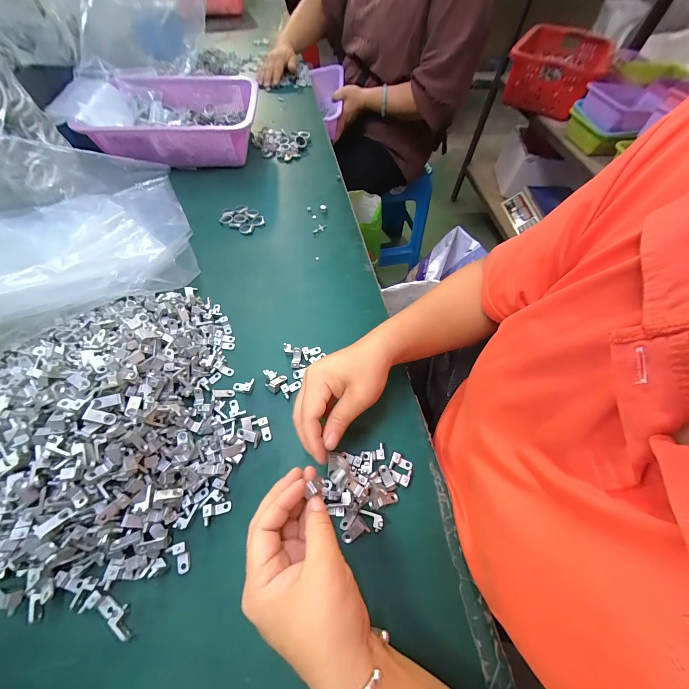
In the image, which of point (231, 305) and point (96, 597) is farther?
point (231, 305)

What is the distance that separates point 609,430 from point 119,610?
1.235 ft

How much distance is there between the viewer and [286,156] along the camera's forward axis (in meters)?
0.587

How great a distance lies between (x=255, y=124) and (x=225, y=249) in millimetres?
379

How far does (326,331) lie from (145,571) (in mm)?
294

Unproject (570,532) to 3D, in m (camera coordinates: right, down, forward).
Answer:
(0.133, 0.110, 0.170)

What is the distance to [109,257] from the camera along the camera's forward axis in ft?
1.213

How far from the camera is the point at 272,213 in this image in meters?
0.500

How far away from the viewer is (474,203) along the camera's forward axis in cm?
143.5

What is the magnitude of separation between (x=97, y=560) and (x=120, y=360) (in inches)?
6.79

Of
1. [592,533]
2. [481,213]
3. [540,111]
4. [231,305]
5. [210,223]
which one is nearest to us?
[592,533]

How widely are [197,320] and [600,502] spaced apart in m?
0.404

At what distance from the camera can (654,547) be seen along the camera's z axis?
5.32 inches

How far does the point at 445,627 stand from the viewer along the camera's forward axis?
242mm

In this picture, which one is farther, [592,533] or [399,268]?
[399,268]

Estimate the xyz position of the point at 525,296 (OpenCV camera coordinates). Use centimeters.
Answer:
(15.9, -4.2, 25.4)

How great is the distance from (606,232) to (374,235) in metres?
0.529

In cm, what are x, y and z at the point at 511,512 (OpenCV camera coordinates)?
(12.0, 12.0, 20.8)

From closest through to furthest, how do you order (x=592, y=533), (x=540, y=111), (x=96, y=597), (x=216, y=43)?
(x=592, y=533) → (x=96, y=597) → (x=216, y=43) → (x=540, y=111)

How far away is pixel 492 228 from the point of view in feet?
4.602

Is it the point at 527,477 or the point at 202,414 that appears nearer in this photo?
the point at 527,477

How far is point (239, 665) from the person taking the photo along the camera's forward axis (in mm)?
226

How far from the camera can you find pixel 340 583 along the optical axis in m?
0.183
